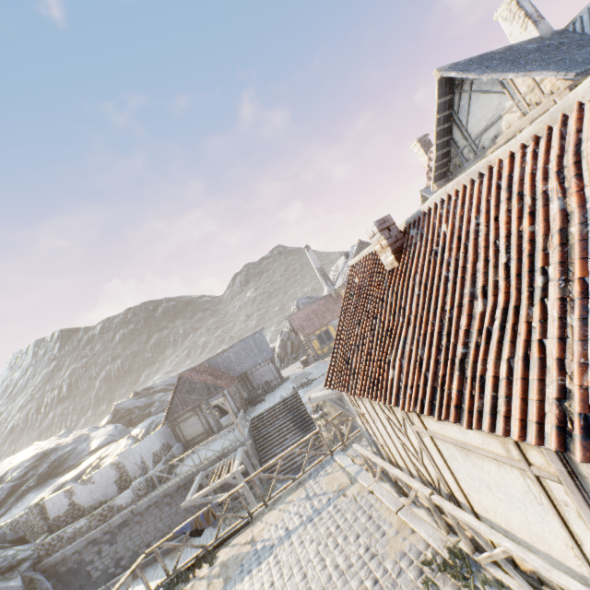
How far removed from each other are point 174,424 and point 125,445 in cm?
441

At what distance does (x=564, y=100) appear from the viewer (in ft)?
12.6

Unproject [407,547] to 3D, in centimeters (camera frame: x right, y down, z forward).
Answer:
(236, 526, 616)

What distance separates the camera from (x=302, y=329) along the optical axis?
107ft

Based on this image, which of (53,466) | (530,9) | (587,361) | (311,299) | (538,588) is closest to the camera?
(587,361)

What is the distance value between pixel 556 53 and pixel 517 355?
467 inches

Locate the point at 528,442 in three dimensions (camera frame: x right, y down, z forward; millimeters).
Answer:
(2554, 1617, 3225)

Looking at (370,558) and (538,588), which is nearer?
(538,588)

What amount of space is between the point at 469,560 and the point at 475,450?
2787 mm

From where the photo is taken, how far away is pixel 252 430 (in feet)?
73.7

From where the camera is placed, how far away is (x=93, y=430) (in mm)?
33938

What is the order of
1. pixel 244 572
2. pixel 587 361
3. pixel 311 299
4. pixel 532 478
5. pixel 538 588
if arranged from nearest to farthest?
pixel 587 361 → pixel 532 478 → pixel 538 588 → pixel 244 572 → pixel 311 299

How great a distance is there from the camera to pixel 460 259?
16.2ft

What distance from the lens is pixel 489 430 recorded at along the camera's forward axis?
11.6ft

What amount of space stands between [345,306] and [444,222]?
443 cm

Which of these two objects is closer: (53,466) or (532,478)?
(532,478)

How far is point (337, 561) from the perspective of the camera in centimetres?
673

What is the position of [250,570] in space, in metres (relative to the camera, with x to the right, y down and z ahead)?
(-1.21, 7.42, 7.95)

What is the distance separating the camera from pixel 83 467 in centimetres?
2559

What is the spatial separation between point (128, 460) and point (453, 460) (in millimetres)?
21990

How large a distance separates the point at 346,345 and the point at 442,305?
3850 millimetres

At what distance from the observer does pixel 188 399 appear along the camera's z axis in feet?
81.7

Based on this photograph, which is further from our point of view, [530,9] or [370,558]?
[530,9]
